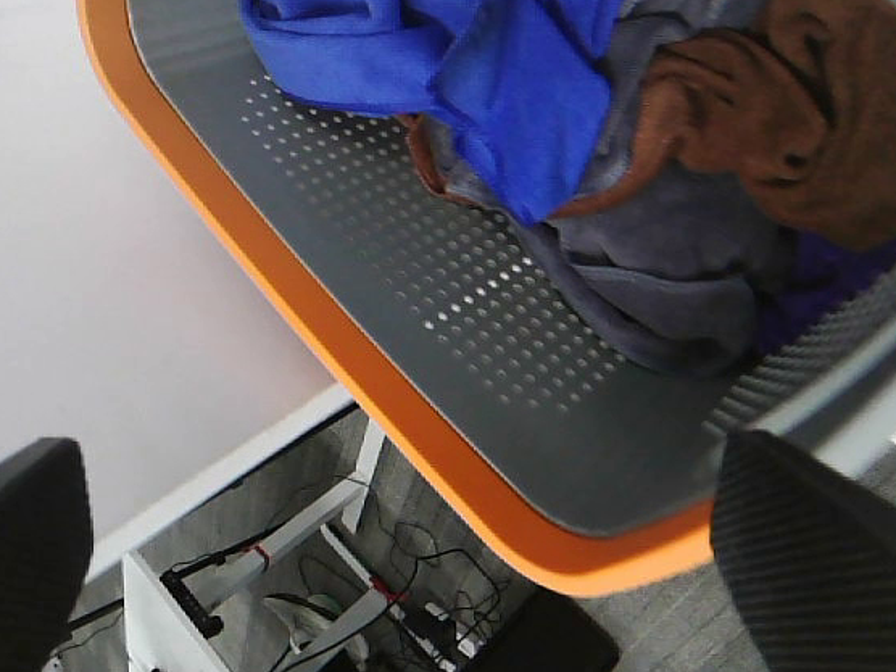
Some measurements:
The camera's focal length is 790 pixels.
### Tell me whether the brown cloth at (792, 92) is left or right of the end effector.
Right, I think.

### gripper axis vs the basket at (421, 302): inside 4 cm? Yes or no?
no

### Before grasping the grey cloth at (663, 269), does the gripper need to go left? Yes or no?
no

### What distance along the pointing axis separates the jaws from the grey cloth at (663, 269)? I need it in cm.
Still 24.9 cm.

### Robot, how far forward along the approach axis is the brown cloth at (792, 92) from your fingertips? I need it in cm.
22.7 cm ahead.

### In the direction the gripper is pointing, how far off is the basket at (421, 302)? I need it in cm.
Estimated 27.9 cm.

